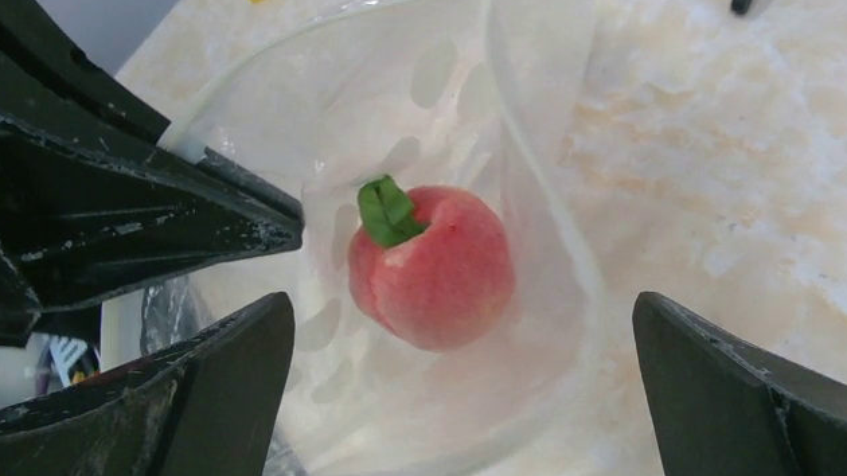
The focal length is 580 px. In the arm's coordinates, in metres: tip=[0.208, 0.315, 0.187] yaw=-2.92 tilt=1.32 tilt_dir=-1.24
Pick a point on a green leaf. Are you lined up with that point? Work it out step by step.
Green leaf: at (387, 213)
Where the gripper would land if lowered vertically: (598, 394)
Offset right in the image ≈ -0.050 m
Offset up in the image ≈ 0.052 m
Image right, in the arm's axes = (cos(yaw), sin(yaw)) = (cos(-2.92), sin(-2.92)) = (-0.976, -0.220)
Image up, in the arm's axes = (-sin(yaw), cos(yaw)) = (0.220, -0.976)
Move = offset right * image right + offset up * image up = -0.050 * (-0.976, -0.220) + 0.052 * (0.220, -0.976) = (0.060, -0.040) m
Target = tip + move = (0.208, 0.315) + (0.060, -0.040) = (0.268, 0.275) m
Length of the move = sqrt(0.060^2 + (-0.040)^2) = 0.072 m
Lined up (within 0.02 m)? 0.072 >= 0.02, so no
